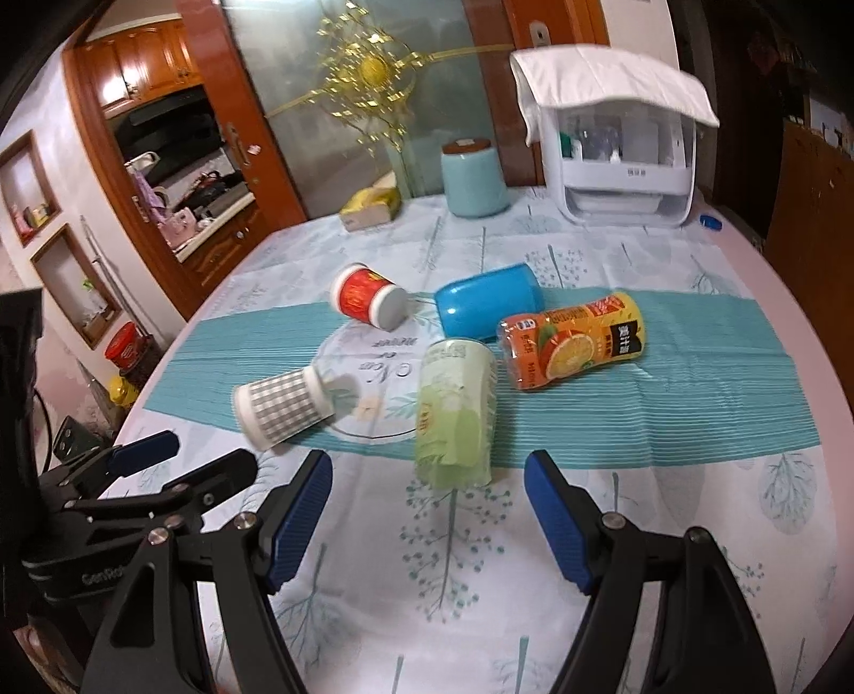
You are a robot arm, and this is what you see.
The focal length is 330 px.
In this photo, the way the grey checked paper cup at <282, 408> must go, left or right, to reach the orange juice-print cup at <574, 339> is right.
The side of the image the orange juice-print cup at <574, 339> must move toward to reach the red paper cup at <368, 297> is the left.
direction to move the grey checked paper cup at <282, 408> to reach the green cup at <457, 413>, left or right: right
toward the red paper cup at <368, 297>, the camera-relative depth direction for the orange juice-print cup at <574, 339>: farther
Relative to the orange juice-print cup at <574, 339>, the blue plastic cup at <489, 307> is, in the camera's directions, 6cm to the left, 3cm up and 6cm forward.
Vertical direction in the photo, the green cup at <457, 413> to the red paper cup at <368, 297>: up.
